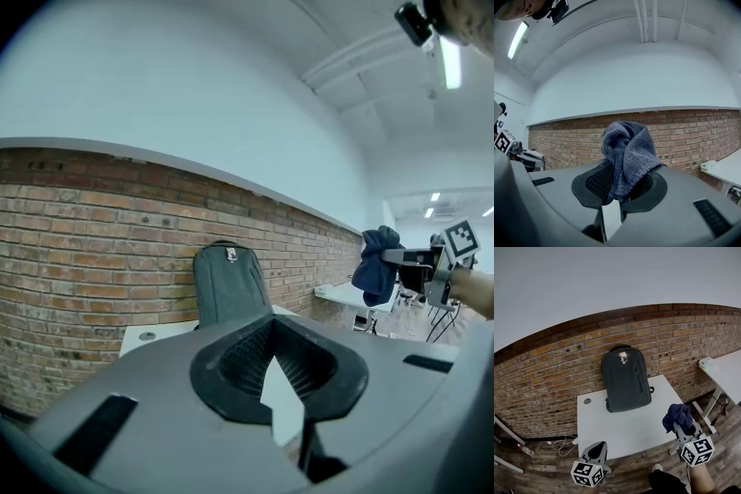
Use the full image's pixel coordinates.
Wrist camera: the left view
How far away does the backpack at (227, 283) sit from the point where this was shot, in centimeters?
53.0 centimeters.
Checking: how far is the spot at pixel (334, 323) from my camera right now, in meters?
1.406 meters.
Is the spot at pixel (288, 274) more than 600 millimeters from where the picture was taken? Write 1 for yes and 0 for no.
1
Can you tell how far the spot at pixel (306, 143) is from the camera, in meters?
0.827 meters.
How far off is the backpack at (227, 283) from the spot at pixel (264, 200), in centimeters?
56.1 centimeters.
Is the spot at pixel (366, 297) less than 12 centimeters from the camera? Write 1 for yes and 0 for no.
0
